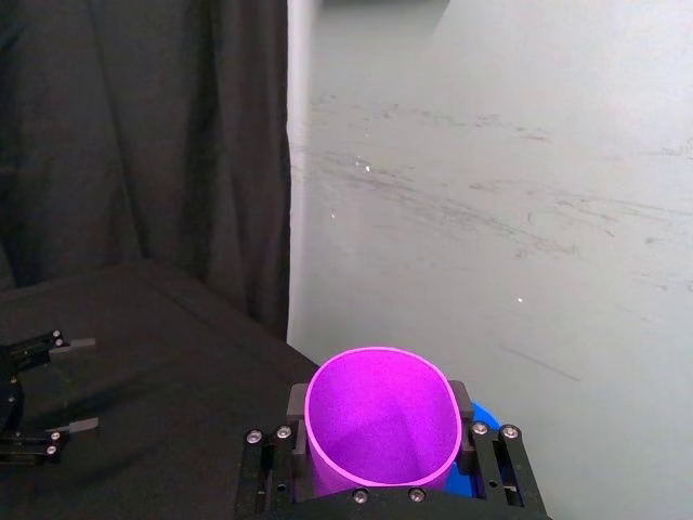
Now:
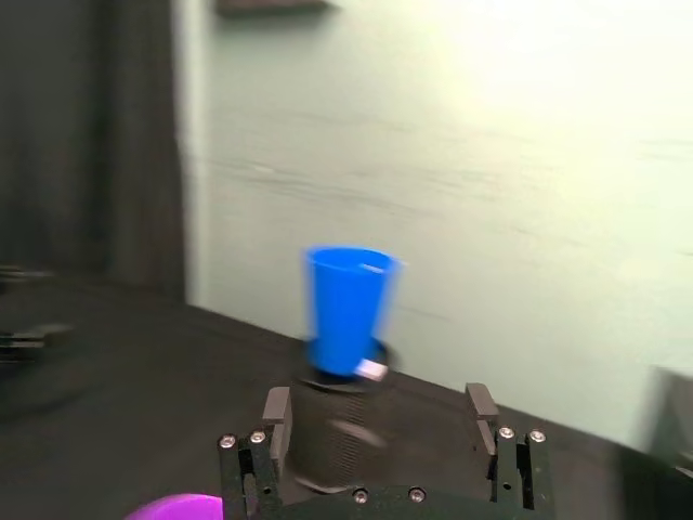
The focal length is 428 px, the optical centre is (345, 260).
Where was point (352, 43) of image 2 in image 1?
[479, 24]
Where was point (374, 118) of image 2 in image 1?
[501, 121]
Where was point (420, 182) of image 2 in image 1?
[557, 207]
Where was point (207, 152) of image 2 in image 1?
[310, 149]
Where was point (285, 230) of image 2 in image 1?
[387, 242]
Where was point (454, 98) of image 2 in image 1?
[619, 98]
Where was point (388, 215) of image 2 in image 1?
[510, 242]
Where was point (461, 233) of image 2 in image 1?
[609, 279]
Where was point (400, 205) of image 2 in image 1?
[526, 232]
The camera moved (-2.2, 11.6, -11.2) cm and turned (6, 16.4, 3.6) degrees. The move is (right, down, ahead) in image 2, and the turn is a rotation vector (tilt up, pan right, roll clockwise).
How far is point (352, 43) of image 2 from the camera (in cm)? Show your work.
Match in image 1: (479, 24)
Lens distortion: small
Without the rotation = (479, 24) rotated by (-6, -16.4, -3.6) degrees = (337, 84)
Disparity in y = 84 - 43 = 41 px
Pixels from centre = 84 - 260 = -176 px
Depth = (focal length · move down - pixels from centre · move ahead) / disparity = (428 · 11.6 - (-176) · (-11.2)) / 41 = (4964.8 - 1971.2) / 41 = 2993.6 / 41 = 73.0 cm
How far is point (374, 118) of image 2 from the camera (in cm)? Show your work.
Match in image 1: (501, 121)
Lens distortion: small
Without the rotation = (501, 121) rotated by (-6, -16.4, -3.6) degrees = (363, 171)
Disparity in y = 171 - 118 = 53 px
Pixels from centre = 171 - 260 = -89 px
Depth = (focal length · move down - pixels from centre · move ahead) / disparity = (428 · 11.6 - (-89) · (-11.2)) / 53 = (4964.8 - 996.8) / 53 = 3968 / 53 = 74.9 cm
